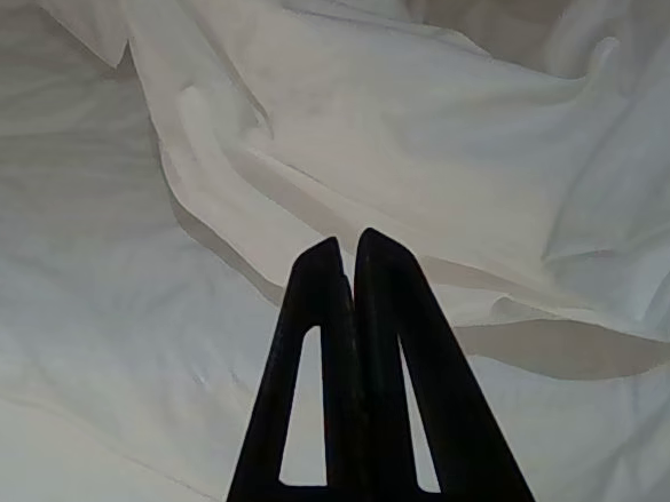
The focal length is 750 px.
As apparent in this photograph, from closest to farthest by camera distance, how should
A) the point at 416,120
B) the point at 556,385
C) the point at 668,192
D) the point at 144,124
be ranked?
1. the point at 416,120
2. the point at 668,192
3. the point at 556,385
4. the point at 144,124

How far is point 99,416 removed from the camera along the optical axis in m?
0.449

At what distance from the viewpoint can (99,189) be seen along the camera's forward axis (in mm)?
501

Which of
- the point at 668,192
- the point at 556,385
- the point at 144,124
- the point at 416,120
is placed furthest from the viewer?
the point at 144,124

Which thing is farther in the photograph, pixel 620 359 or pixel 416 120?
pixel 620 359

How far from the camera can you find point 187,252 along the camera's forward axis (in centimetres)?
46.7

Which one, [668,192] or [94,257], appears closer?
[668,192]

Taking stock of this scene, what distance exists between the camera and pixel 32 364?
0.439 meters

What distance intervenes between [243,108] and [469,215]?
0.425 feet

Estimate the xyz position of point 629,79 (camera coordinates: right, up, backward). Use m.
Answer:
(0.118, 0.069, -0.313)

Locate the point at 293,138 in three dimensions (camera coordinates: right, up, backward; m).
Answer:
(-0.018, 0.049, -0.335)

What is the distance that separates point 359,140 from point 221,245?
0.186 m

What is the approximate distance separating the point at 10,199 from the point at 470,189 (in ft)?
1.098

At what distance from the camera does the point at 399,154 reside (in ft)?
0.980

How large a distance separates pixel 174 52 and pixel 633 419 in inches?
12.62

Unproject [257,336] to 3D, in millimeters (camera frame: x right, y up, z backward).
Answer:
(-46, -51, -440)

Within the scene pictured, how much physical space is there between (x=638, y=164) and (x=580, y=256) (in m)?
0.043

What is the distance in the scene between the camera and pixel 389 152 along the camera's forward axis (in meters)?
0.300

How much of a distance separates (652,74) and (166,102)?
22.3 centimetres

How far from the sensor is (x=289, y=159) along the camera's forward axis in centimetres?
34.8

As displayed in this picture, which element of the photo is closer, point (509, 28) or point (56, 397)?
point (56, 397)

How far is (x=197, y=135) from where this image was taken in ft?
1.263

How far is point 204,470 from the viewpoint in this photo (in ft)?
1.544
